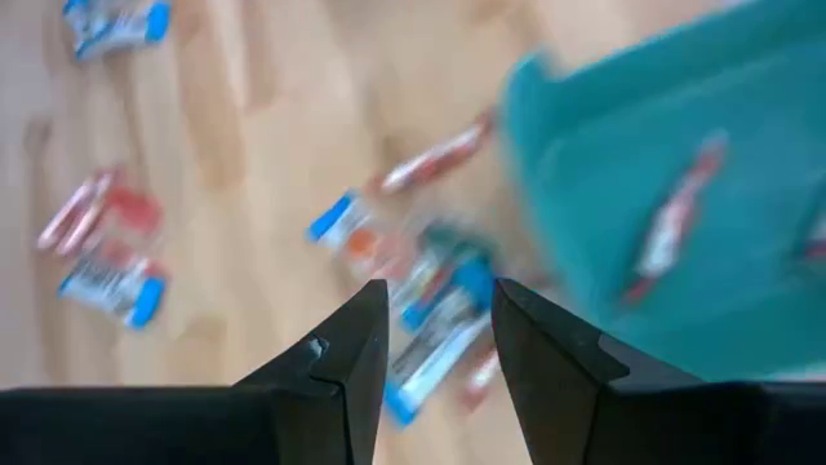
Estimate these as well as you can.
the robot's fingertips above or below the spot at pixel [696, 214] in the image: Below.
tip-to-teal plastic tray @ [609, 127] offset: 0.10 metres right, then 0.03 metres up, then 0.14 metres forward.
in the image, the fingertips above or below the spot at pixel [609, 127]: Below.
